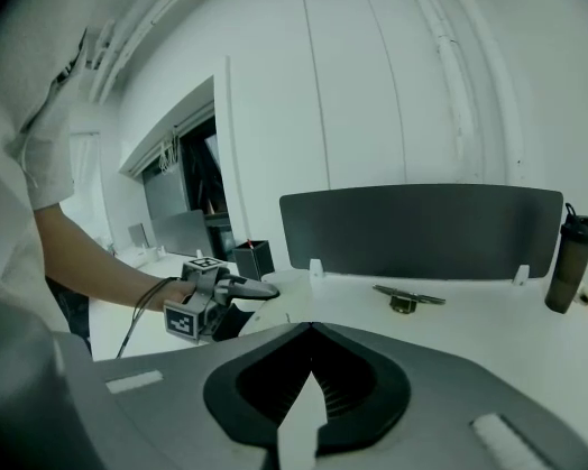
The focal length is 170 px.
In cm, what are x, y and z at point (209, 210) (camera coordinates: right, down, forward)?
(-76.3, -21.9, 145.6)

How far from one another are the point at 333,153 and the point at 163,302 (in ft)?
2.182

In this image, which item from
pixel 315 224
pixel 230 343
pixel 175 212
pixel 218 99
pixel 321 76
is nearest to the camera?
pixel 230 343

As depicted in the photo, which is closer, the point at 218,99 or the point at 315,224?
the point at 315,224

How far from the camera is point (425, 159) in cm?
46.2

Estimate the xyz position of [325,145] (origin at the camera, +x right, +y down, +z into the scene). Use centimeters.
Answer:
(11.8, -34.8, 60.1)

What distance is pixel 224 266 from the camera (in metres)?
0.321

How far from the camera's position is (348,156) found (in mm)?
579

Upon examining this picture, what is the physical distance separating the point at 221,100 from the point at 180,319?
3.159 ft

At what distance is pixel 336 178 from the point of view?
0.623 m

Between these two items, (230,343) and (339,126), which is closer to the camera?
(230,343)

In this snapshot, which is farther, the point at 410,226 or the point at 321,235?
the point at 321,235

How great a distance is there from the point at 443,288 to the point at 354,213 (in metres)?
0.293

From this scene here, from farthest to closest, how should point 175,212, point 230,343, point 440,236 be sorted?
point 175,212
point 440,236
point 230,343

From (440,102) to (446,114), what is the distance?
0.162 ft

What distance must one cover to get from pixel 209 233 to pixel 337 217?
0.568m

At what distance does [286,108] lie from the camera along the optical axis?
61.4cm

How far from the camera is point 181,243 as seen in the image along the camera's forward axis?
0.866 meters

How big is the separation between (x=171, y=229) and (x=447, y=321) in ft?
4.001

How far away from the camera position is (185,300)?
0.790 feet

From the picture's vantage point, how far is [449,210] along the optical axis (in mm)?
277

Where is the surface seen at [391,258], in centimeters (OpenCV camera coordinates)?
(24.1, 6.0, 38.0)

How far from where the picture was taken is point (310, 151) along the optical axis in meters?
0.632
